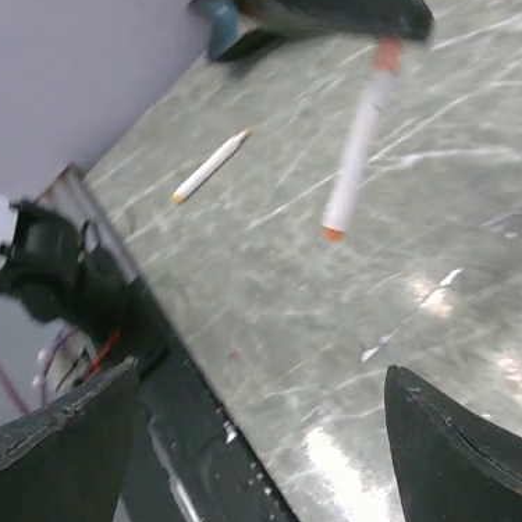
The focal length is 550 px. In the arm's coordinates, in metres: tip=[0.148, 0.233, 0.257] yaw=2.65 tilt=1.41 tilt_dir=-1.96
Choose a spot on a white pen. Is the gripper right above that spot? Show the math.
White pen: pixel (358, 141)
Spot straight below the gripper: (476, 510)
Offset right in the image ≈ 0.004 m
Offset up in the image ≈ 0.164 m
Image right, in the arm's axes = (cos(yaw), sin(yaw)) = (cos(2.65), sin(2.65)) = (-0.882, 0.472)
Image up, in the arm's axes = (-sin(yaw), cos(yaw)) = (-0.472, -0.882)
Move = offset right × image right + offset up × image up = 0.004 × (-0.882, 0.472) + 0.164 × (-0.472, -0.882) = (-0.081, -0.143) m
Target = tip + move = (0.148, 0.233) + (-0.081, -0.143) = (0.067, 0.090) m
Distance to move = √((-0.081)² + (-0.143)²) = 0.164 m
Lined up (within 0.02 m)? 0.164 ≥ 0.02, so no
